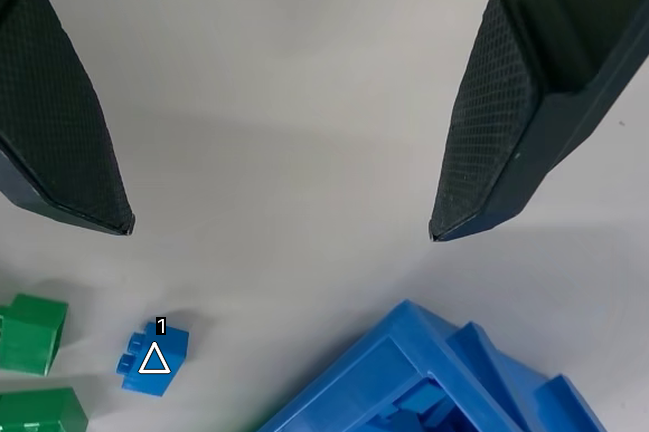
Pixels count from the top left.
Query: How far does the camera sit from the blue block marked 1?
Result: 19.2 centimeters.
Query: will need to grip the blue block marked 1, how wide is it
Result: 2.4 centimeters.
